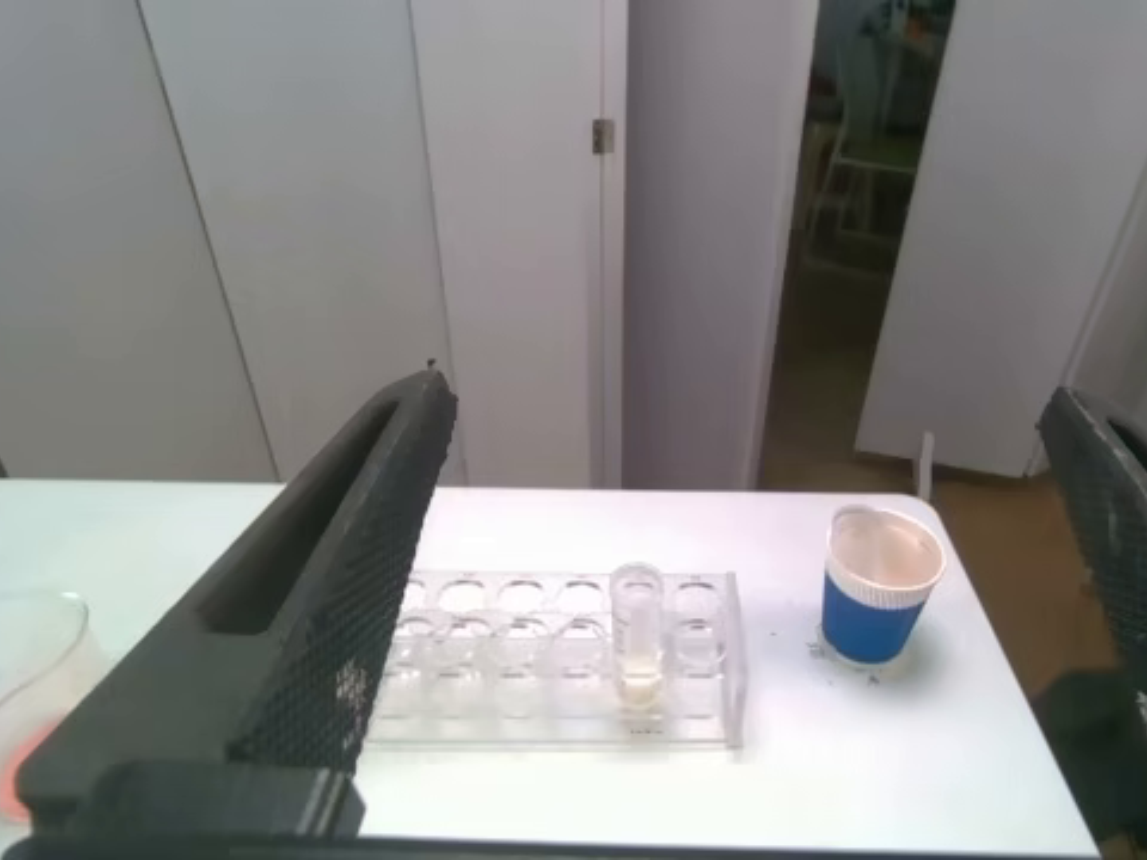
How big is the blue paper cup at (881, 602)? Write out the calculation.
Physical size ≈ 10.1 cm
Edges: (877, 662), (888, 511)
Size in pixels = √((888 − 877)² + (662 − 511)²) = 151 px
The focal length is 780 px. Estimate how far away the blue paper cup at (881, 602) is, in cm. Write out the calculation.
Distance = focal length × physical size / size in pixels = 780 × 10.1 / 151 = 52.2 cm
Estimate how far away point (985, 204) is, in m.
1.48
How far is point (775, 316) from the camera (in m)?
1.30
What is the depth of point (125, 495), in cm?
63.3
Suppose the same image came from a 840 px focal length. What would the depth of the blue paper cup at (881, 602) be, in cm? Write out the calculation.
Distance = focal length × physical size / size in pixels = 840 × 10.1 / 151 = 56.2 cm
